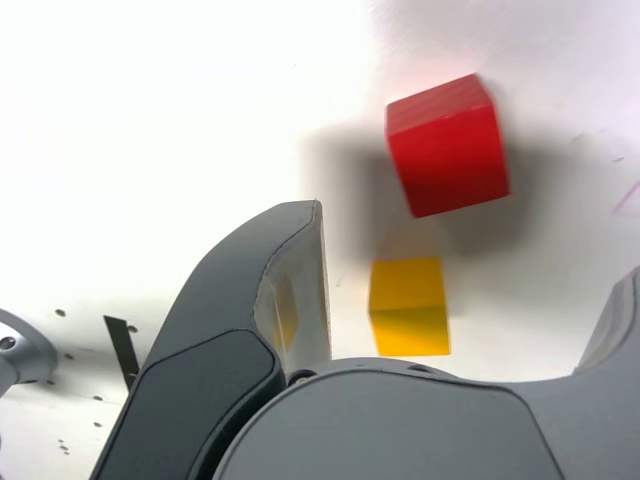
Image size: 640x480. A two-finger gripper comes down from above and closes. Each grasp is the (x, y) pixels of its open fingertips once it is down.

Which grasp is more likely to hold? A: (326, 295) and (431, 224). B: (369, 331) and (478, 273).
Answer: B

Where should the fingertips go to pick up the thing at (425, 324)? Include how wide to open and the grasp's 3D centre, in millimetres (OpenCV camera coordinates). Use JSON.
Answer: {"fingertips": [[357, 301], [466, 295]], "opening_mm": 63, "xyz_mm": [55, 34, 231]}

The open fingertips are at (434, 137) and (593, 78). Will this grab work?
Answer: No

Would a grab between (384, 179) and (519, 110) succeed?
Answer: Yes

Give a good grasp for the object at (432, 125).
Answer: [[376, 158], [518, 113]]

